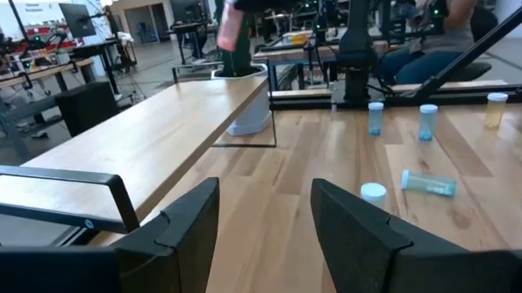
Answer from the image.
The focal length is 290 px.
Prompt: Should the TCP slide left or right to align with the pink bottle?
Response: Left.

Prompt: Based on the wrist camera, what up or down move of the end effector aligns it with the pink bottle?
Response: 8.3 cm up.

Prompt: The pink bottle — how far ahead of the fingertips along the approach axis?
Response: 28.6 cm.

